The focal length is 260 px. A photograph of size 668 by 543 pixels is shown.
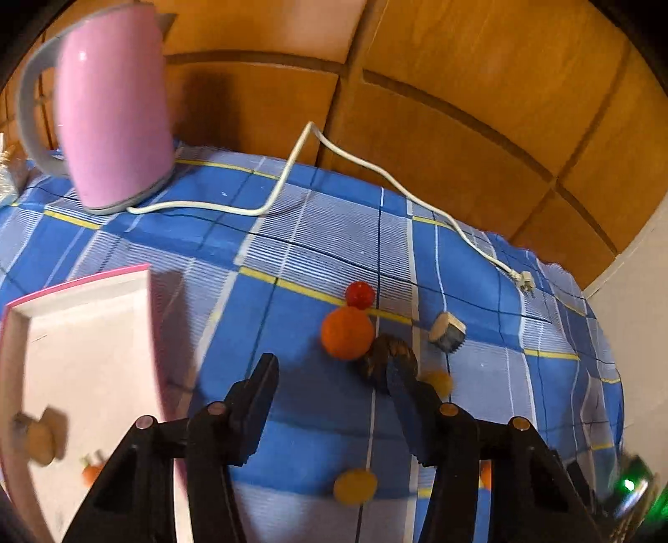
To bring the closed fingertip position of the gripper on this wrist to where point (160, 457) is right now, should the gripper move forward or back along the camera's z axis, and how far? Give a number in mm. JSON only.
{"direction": "back", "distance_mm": 79}

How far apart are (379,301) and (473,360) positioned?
0.388 feet

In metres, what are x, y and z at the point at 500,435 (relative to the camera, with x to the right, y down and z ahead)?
(0.054, 0.046, 0.059)

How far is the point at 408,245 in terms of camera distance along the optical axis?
29.5cm

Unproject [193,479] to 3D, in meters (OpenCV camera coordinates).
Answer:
(-0.032, 0.044, 0.042)

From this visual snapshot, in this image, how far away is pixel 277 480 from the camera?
5.06 inches

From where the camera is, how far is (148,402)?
0.415 feet

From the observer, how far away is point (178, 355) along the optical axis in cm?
15.5

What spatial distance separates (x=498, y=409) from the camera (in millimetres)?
200

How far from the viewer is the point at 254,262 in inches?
8.55

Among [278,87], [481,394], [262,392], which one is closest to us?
[262,392]

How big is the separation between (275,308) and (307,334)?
33 mm

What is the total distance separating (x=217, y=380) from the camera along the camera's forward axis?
15.5cm

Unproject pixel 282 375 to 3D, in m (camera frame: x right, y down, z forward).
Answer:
(-0.035, 0.060, 0.172)

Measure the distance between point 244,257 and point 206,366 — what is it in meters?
0.101

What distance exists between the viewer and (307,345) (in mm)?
191

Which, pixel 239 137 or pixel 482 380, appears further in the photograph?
pixel 239 137

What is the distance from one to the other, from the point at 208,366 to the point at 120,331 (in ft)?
0.266

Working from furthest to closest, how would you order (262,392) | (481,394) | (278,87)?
(278,87) > (481,394) > (262,392)

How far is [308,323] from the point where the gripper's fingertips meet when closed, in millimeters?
74

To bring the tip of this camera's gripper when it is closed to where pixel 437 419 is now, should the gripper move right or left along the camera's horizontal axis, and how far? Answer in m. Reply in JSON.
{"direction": "right", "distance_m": 0.033}

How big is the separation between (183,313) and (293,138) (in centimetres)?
28.8

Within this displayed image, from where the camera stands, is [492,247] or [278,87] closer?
[278,87]

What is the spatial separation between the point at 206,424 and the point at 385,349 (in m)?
0.143

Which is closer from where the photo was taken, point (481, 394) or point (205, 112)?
point (481, 394)

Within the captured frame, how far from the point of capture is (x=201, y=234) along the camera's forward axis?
0.713ft

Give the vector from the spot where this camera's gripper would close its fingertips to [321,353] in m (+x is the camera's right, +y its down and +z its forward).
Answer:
(-0.007, 0.013, 0.060)
